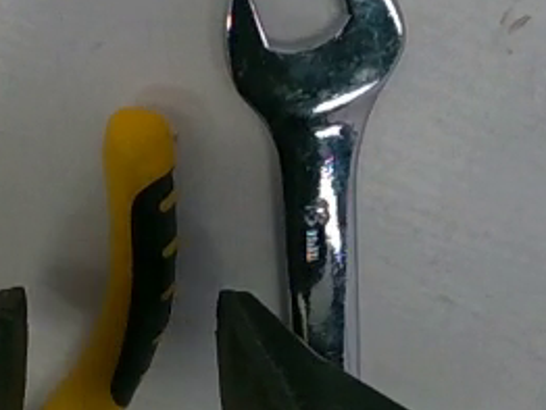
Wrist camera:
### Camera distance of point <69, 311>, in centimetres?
Point <69, 311> sits about 16.1 cm away.

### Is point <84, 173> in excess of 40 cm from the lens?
no

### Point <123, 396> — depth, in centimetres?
Point <123, 396> sits about 15.9 cm away.

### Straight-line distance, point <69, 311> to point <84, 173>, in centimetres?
Looks like 3.0 cm.

